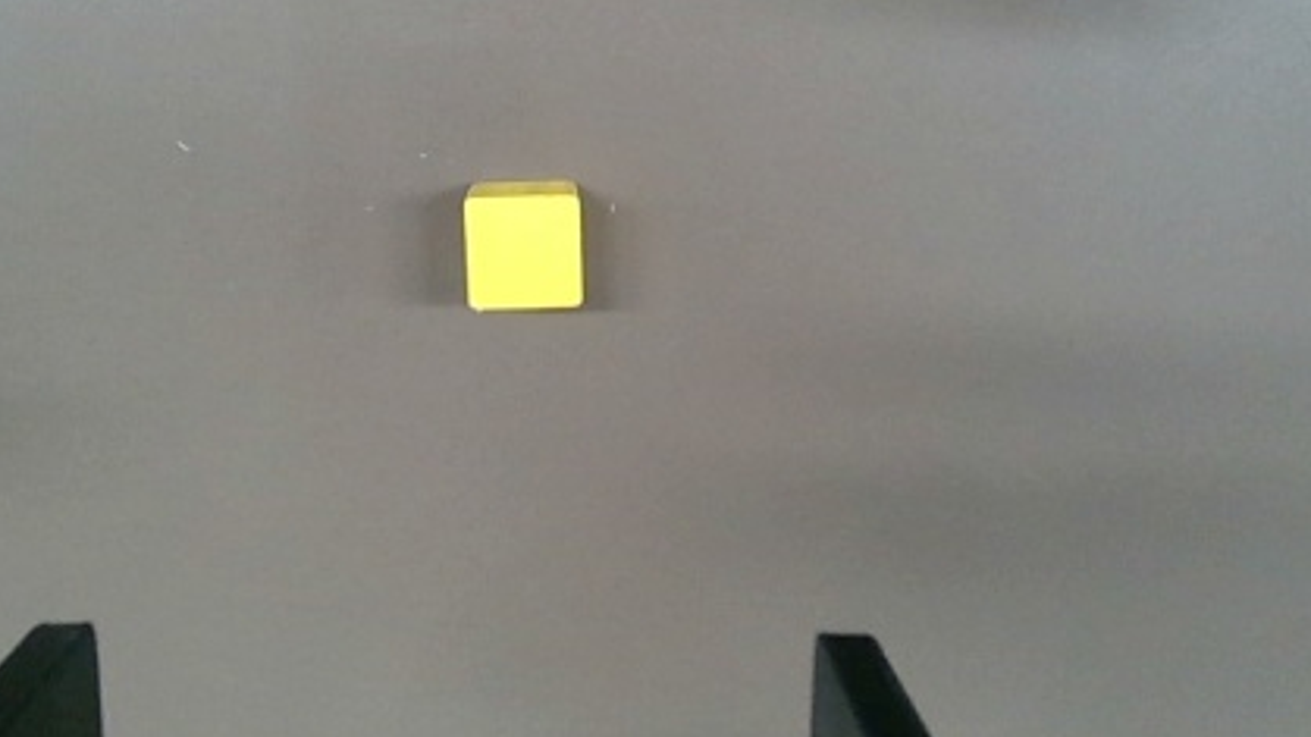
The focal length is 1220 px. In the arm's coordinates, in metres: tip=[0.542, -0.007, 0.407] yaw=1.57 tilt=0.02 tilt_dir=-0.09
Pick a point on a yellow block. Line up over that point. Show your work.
Yellow block: pixel (522, 224)
Spot straight below the gripper: (515, 248)
Offset right in the picture ≈ 0.003 m
Offset up in the picture ≈ 0.011 m
Picture right, in the arm's axes = (cos(yaw), sin(yaw)) = (cos(1.57), sin(1.57)) = (0.001, 1.000)
Picture up, in the arm's axes = (-sin(yaw), cos(yaw)) = (-1.000, 0.001)
Move = offset right × picture right + offset up × picture up = 0.003 × (0.001, 1.000) + 0.011 × (-1.000, 0.001) = (-0.011, 0.003) m
New position = tip + move = (0.542, -0.007) + (-0.011, 0.003) = (0.531, -0.004) m
Distance to move = √((-0.011)² + 0.003²) = 0.011 m
Lined up already (within 0.02 m)? 0.011 < 0.02, so yes
